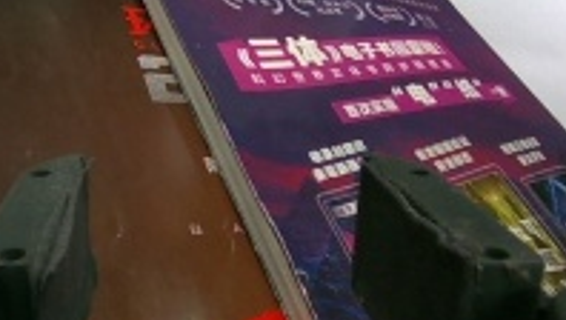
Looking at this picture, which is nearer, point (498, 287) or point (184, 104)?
point (498, 287)

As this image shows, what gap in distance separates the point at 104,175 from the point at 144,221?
0.017 meters

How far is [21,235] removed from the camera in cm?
7.3

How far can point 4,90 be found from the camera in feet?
0.549

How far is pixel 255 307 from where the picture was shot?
160mm

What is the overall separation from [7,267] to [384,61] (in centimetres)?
21.7

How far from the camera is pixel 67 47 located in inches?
7.58

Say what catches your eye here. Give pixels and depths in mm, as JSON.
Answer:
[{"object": "flat brown book", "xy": [58, 101], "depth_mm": 175}, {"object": "flat purple book", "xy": [430, 141], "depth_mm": 239}]

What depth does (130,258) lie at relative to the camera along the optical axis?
15.1 cm

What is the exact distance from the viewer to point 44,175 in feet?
0.298

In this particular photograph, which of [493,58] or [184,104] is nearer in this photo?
[184,104]

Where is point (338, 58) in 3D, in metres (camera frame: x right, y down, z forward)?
(0.020, -0.040, 0.250)

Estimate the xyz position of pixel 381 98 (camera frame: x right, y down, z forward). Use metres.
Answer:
(0.036, -0.023, 0.244)

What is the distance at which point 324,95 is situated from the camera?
22.8cm

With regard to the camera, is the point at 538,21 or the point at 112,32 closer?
the point at 112,32

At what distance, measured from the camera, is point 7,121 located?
16.0cm

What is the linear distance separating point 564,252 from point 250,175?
0.385ft

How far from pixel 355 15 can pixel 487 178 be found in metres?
0.092
